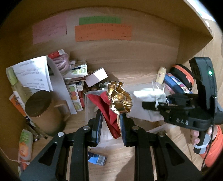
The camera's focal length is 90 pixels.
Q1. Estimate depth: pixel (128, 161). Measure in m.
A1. About 0.150 m.

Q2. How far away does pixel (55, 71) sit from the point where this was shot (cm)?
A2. Depth: 15.7 cm.

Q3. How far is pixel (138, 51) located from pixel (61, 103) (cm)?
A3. About 33.7 cm, straight-line.

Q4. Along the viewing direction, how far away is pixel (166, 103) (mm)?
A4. I'd say 134 mm.

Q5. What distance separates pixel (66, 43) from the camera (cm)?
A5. 23.8 cm, roughly.

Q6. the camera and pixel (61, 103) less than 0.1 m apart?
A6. No

